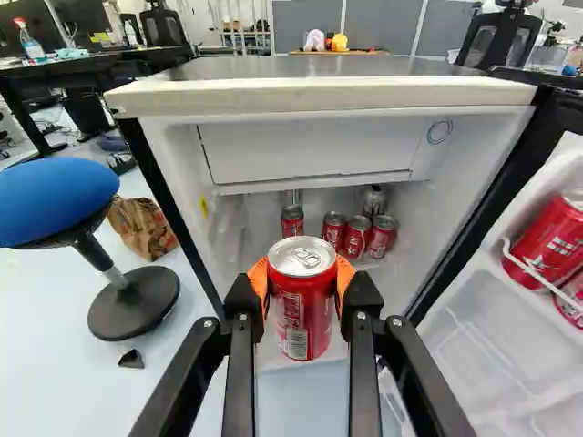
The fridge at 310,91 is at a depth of 20.0cm.
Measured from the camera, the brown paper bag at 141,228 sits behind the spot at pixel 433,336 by 61.9cm.
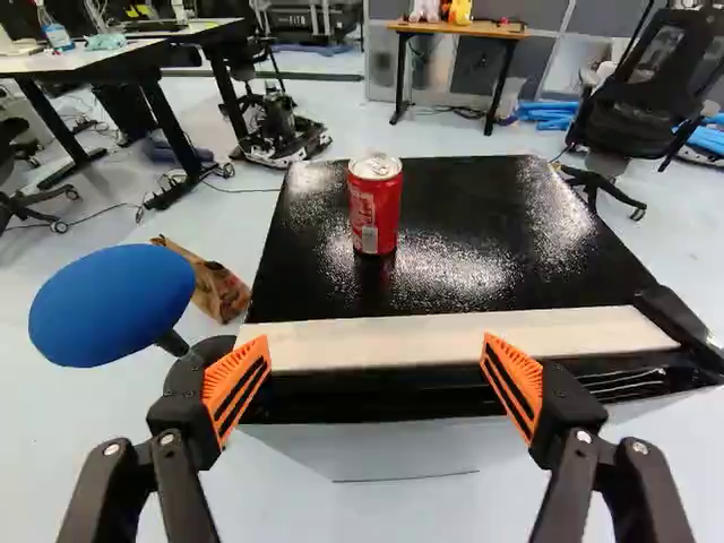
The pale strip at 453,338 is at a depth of 26.0cm.
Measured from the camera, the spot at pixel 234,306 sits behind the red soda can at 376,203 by 87.6cm.
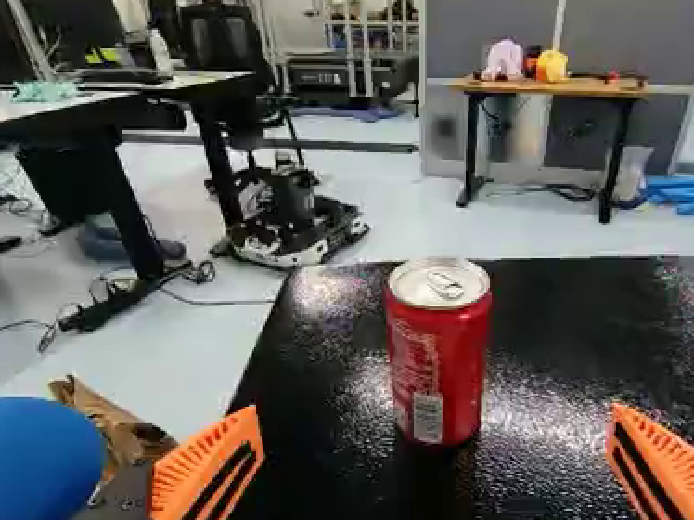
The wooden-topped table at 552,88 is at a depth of 226.3cm.
